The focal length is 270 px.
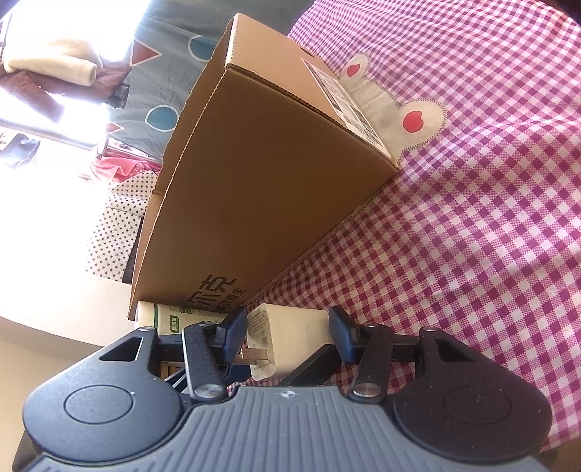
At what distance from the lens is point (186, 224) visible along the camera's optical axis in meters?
0.150

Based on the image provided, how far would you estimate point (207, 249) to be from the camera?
0.575 ft

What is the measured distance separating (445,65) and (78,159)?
2.320 metres

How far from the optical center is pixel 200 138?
10.6 cm

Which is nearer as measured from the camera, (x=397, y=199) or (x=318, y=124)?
(x=318, y=124)

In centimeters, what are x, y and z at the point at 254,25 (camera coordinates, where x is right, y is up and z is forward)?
(-2.9, 18.7, 17.1)

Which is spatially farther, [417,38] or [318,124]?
[417,38]

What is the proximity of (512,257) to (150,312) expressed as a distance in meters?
0.250

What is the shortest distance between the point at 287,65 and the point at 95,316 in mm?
1027

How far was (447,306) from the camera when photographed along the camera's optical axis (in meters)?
0.103

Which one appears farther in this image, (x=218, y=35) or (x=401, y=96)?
(x=218, y=35)

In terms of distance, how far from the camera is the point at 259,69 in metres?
0.095

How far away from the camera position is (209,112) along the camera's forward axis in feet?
0.316

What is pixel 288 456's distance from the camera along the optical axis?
0.118 ft

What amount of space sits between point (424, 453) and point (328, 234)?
152 millimetres

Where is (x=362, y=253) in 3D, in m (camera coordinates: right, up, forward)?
(0.042, -0.003, 0.152)

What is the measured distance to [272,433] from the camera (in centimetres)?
4.2

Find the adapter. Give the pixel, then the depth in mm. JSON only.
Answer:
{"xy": [287, 338], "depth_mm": 120}
